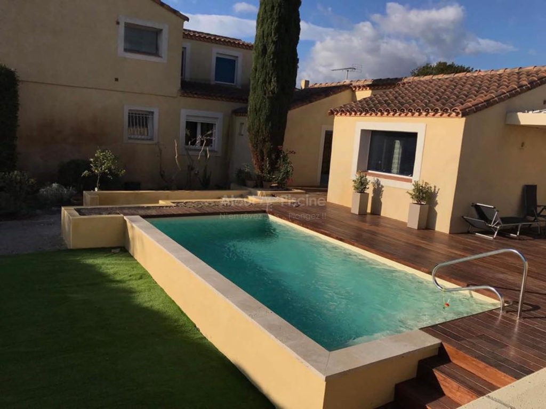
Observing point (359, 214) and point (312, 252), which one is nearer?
point (312, 252)

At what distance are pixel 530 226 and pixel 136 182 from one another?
49.9 ft

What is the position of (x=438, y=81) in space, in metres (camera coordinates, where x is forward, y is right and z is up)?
(16.64, 6.28, 4.70)

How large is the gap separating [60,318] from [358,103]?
508 inches

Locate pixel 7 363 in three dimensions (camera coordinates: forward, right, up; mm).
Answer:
(5723, -3480, -2091)

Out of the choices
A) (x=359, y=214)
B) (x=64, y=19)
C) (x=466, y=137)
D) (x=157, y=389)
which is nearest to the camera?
(x=157, y=389)

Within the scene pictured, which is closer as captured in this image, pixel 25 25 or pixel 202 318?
pixel 202 318

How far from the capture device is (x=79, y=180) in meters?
17.1

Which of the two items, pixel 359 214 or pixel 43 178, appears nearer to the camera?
pixel 359 214

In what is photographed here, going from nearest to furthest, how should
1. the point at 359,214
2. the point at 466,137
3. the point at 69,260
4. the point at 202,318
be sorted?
the point at 202,318 → the point at 69,260 → the point at 466,137 → the point at 359,214

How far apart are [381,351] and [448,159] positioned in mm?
8496

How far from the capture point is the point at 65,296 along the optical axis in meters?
8.06

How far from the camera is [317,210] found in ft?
49.0

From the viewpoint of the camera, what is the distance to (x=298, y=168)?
2080 centimetres

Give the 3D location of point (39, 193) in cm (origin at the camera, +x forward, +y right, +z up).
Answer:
(1567, -836, 39)

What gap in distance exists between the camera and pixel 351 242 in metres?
10.9

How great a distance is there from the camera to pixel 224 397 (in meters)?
5.41

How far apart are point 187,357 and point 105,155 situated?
12.0 m

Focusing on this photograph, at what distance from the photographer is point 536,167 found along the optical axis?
45.7ft

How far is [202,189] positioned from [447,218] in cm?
1143

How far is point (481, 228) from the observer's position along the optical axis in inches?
490

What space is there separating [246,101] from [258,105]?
3.50m

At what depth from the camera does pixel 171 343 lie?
21.9ft
